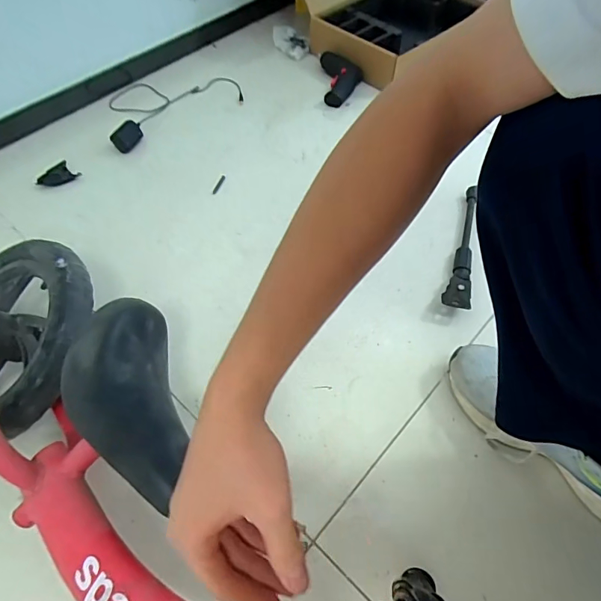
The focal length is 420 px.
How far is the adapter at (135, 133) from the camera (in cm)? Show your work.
Edge pixels: (109, 138), (238, 83)
True size ~ 29.8 cm
Apparent size = sqrt((238 - 109)**2 + (138 - 83)**2) = 140 px
Distance from the camera = focal length * true size / apparent size = 420 * 29.8 / 140 = 89.4 cm
